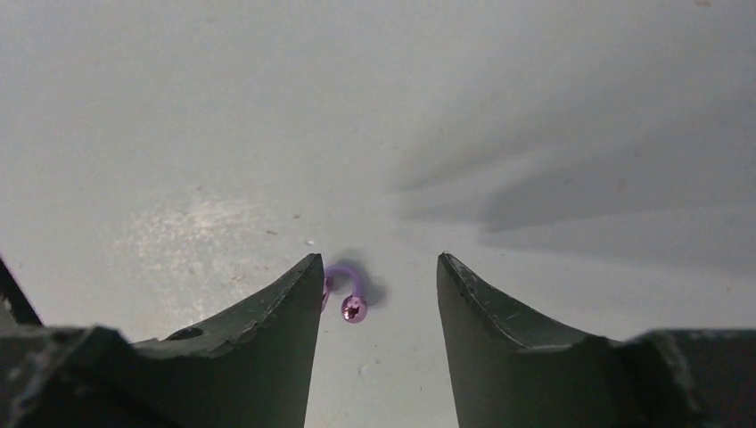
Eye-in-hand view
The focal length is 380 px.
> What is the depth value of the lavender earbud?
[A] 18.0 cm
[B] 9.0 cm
A
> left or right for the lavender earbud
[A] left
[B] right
A
